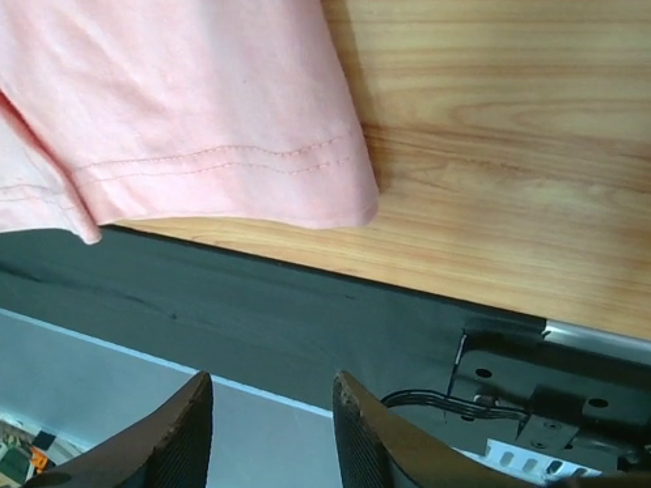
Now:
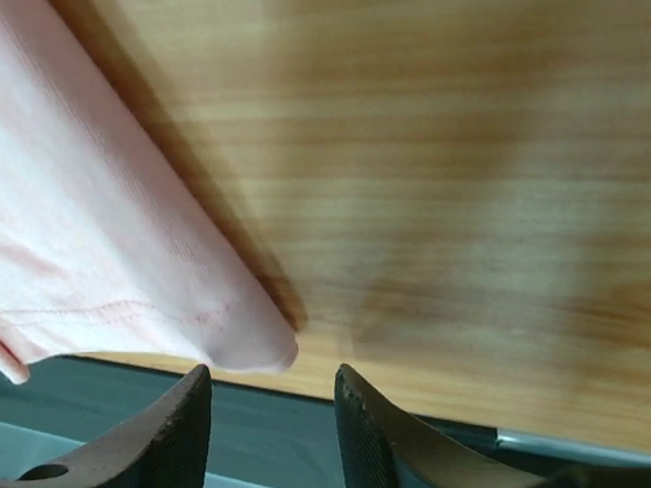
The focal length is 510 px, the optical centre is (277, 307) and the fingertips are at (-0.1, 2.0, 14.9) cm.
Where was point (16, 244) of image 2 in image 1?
[129, 79]
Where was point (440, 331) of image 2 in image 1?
[519, 190]
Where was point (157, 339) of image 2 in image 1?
[242, 194]
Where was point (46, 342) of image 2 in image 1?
[125, 201]
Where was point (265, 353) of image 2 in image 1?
[349, 201]
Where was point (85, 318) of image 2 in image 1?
[178, 166]
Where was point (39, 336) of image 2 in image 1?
[120, 194]
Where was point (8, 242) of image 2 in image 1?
[122, 77]
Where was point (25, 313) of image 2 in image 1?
[115, 164]
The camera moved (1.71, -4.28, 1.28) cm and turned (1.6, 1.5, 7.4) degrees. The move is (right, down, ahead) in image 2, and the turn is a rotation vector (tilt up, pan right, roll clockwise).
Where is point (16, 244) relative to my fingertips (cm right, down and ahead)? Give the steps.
Match in image 1: (129, 79)
Lens distortion: small
With the camera's turn undone = (129, 79) rotated by (-1.6, -1.5, -7.4) degrees = (89, 116)
Disparity in y = 116 - 244 = -128 px
Pixels from centre = 116 - 307 = -191 px
Depth = (focal length * move down - pixels from centre * move ahead) / disparity = (510 * (-4.28) - (-191) * 1.28) / (-128) = (-2182.8 - (-244.48)) / (-128) = -1938.32 / (-128) = 15.1 cm
Right of the camera = (x - centre x) * depth / focal length = (16 - 277) * 15.1 / 510 = -7.7 cm
Down from the camera = (y - centre y) * depth / focal length = (244 - 307) * 15.1 / 510 = -1.9 cm
From the fingertips = (right, down, depth) - fingertips = (-7.7, -1.9, 15.1) - (-0.1, 2.0, 14.9) = (-7.6, -3.9, 0.2) cm
Is that point where the fingertips would close? no
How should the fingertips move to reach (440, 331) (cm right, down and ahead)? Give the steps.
Match in image 1: (519, 190)
Lens distortion: small
With the camera's turn undone = (519, 190) rotated by (-1.6, -1.5, -7.4) degrees = (486, 177)
Disparity in y = 177 - 331 = -154 px
Pixels from centre = 177 - 307 = -130 px
Depth = (focal length * move down - pixels from centre * move ahead) / disparity = (510 * (-4.28) - (-130) * 1.28) / (-154) = (-2182.8 - (-166.4)) / (-154) = -2016.4 / (-154) = 13.1 cm
Right of the camera = (x - centre x) * depth / focal length = (440 - 277) * 13.1 / 510 = 4.2 cm
Down from the camera = (y - centre y) * depth / focal length = (331 - 307) * 13.1 / 510 = 0.6 cm
From the fingertips = (right, down, depth) - fingertips = (4.2, 0.6, 13.1) - (-0.1, 2.0, 14.9) = (4.3, -1.4, -1.8) cm
Is that point where the fingertips would close? no
